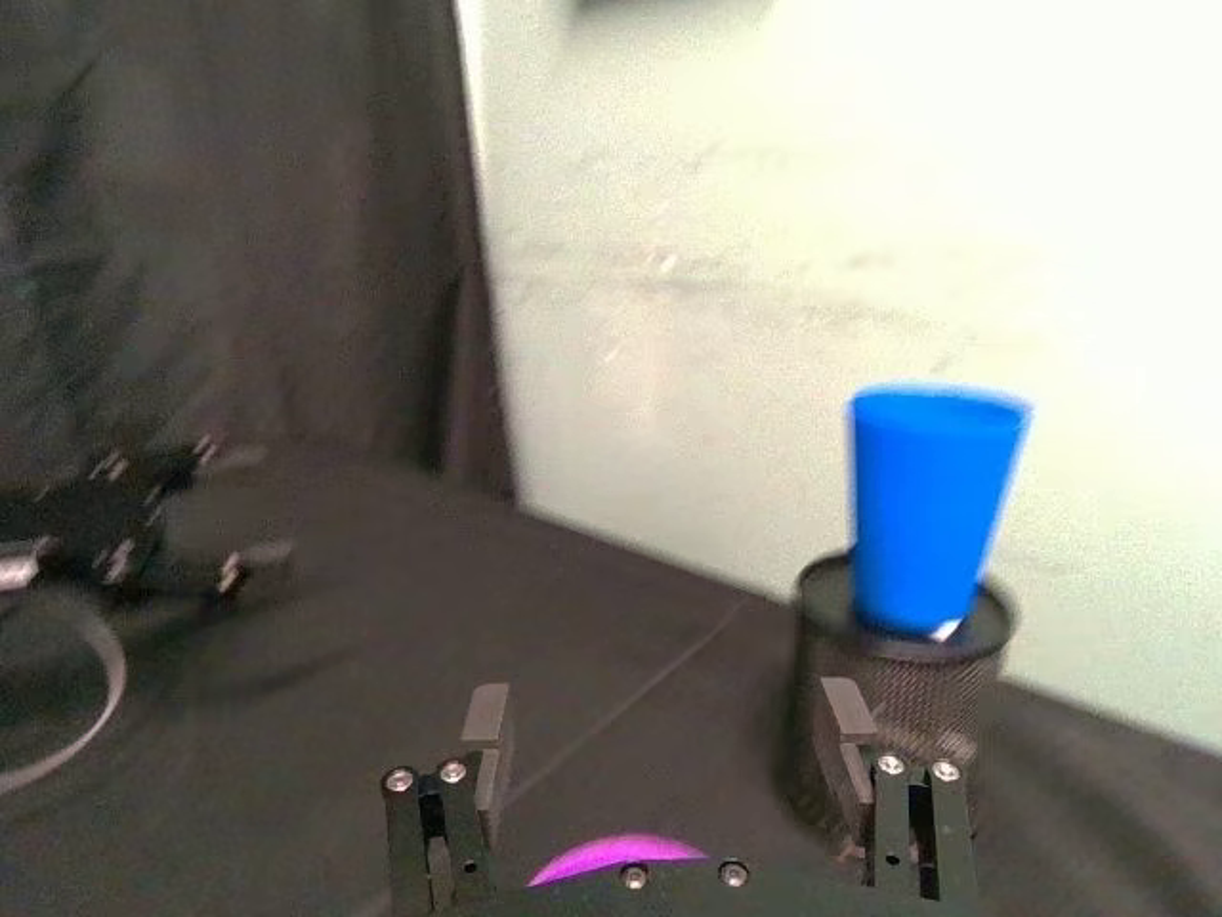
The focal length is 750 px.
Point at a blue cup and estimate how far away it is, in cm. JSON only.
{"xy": [936, 449], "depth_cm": 25.1}
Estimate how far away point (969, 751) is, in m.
0.283
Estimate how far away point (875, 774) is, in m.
0.136
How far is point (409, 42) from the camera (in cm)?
85.4
